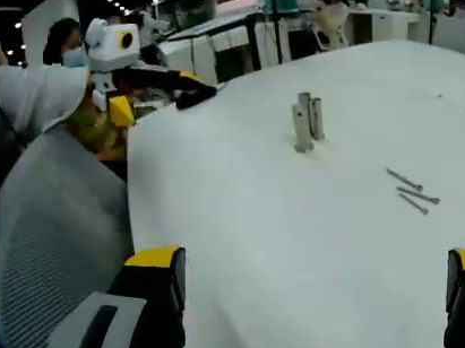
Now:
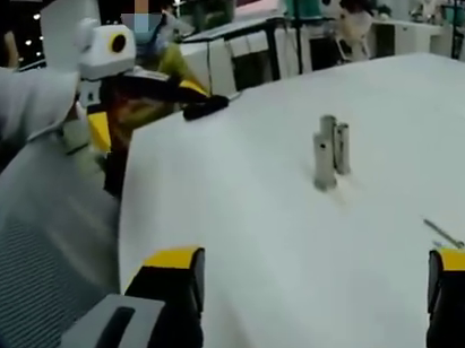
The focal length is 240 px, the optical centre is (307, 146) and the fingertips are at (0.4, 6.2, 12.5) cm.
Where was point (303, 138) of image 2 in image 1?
[284, 113]
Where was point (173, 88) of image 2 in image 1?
[175, 78]
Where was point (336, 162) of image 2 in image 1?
[312, 129]
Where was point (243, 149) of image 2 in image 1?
[233, 128]
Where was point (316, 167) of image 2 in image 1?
[295, 134]
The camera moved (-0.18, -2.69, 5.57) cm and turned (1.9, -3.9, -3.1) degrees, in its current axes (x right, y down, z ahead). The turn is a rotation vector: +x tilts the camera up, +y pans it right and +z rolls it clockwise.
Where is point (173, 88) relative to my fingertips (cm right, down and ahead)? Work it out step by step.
Same point in image 1: (175, 78)
Lens distortion: too large to triangulate
Depth by eye: about 26.9 cm
Right of the camera: about -17.3 cm
Down from the camera: about -7.5 cm
From the fingertips = (right, down, depth) - fingertips = (-17.3, -7.5, 26.9) - (0.4, 6.2, 12.5) = (-17.7, -13.7, 14.4) cm
Would closing now pinch that exact spot? no
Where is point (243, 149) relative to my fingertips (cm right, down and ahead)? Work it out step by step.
Same point in image 1: (233, 128)
Lens distortion: too large to triangulate
Depth by eye: about 35.5 cm
Right of the camera = (x - centre x) * depth / focal length = (243 - 307) * 35.5 / 240 = -9.5 cm
Down from the camera = (y - centre y) * depth / focal length = (149 - 146) * 35.5 / 240 = 0.4 cm
From the fingertips = (right, down, depth) - fingertips = (-9.5, 0.4, 35.5) - (0.4, 6.2, 12.5) = (-9.9, -5.8, 23.0) cm
Would closing now pinch that exact spot? no
